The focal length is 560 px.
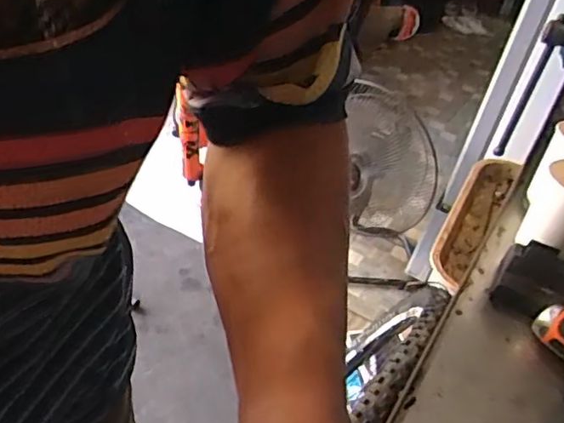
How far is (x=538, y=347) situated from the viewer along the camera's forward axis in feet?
1.645

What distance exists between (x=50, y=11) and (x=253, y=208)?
0.132 metres

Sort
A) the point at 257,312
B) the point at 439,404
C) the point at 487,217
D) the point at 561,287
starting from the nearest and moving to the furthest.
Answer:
the point at 257,312
the point at 439,404
the point at 561,287
the point at 487,217

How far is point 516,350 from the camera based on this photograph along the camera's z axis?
20.05 inches

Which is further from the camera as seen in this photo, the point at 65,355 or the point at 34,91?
the point at 65,355

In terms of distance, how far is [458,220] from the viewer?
85.8cm

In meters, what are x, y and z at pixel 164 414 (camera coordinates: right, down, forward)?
(-0.301, 0.519, 1.344)

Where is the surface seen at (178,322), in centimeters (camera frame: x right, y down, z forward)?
(-30.8, 32.8, 158.3)

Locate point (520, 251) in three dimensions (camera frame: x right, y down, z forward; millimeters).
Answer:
(220, 42, 556)

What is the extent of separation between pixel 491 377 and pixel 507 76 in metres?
1.127

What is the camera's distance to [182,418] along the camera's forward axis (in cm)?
133.4

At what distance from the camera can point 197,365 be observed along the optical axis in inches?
57.51

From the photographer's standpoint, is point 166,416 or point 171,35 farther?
point 166,416

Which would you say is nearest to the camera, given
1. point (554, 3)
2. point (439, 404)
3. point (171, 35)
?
point (171, 35)

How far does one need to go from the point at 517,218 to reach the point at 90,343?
1.568 feet

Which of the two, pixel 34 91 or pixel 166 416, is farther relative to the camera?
pixel 166 416

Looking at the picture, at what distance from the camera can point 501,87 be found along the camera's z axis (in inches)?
58.39

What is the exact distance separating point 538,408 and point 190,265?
1.455m

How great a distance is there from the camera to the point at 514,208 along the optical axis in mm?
671

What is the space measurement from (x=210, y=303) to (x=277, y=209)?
4.681 feet

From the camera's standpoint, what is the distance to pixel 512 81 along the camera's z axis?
4.831 feet

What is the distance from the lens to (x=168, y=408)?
1.354 metres

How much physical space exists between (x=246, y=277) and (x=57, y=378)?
8.64 inches
